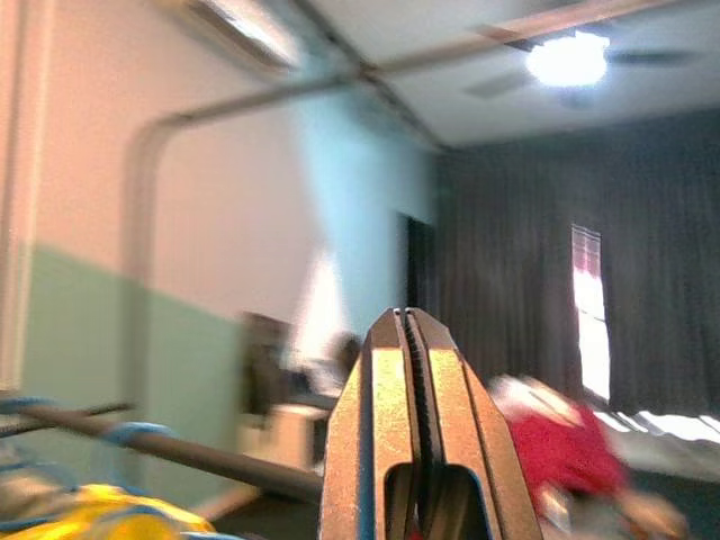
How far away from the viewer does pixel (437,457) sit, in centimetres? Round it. From the viewpoint of this photo, pixel (437,457) is 7 cm away.
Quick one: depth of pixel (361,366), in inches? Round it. From the viewpoint of this photo, pixel (361,366) is 3 in away.
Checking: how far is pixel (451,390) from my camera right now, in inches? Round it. The distance between the lens and pixel (451,390) is 3 in.
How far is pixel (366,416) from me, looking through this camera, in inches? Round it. From the lens, pixel (366,416) is about 3 in away.
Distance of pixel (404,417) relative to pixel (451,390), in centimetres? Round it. The distance separating pixel (451,390) and pixel (404,417) is roughly 1 cm.
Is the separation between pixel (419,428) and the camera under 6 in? Yes.
